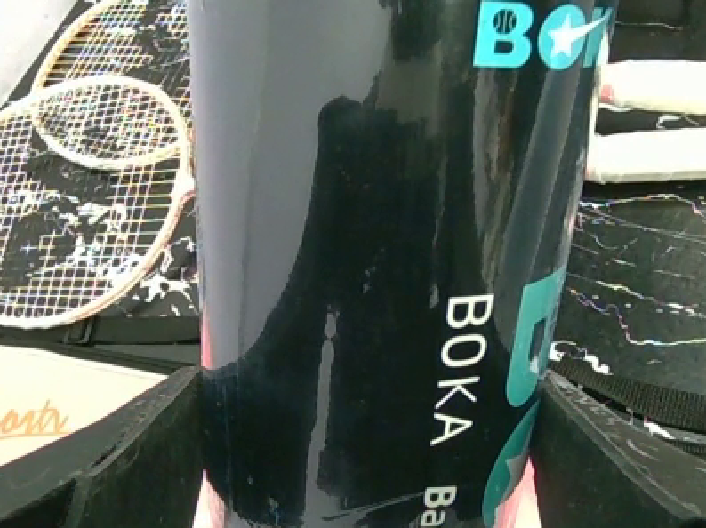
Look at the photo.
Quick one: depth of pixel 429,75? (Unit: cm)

I'd estimate 8.7 centimetres.

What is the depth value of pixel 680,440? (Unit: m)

It's about 0.311 metres away.

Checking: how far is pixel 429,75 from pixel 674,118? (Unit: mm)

I'd say 347 millimetres.

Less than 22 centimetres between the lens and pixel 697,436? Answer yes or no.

No

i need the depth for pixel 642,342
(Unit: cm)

About 33.8 centimetres from the camera.

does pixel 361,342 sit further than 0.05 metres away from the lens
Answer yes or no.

Yes

